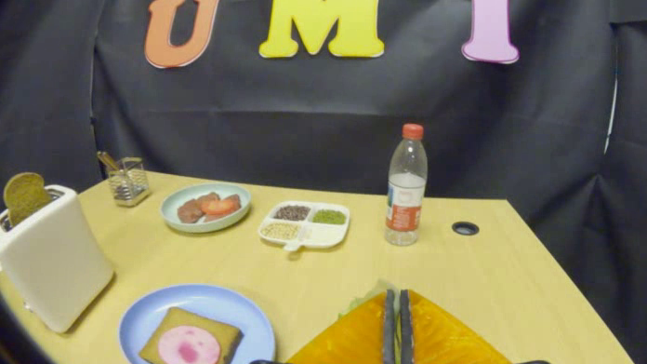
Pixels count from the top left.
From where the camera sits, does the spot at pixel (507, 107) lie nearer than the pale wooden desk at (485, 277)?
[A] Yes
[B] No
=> [B] No
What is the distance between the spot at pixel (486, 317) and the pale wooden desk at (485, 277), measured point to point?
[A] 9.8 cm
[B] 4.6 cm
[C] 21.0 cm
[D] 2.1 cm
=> [A] 9.8 cm
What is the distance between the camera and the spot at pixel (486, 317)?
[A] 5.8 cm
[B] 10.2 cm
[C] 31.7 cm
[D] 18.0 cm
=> [C] 31.7 cm
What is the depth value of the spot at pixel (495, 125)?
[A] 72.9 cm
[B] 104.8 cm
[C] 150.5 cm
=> [A] 72.9 cm
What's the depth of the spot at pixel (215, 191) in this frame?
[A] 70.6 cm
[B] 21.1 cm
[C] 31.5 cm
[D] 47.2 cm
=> [A] 70.6 cm
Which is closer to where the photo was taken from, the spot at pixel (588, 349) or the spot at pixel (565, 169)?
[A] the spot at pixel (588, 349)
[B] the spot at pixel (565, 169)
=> [A] the spot at pixel (588, 349)
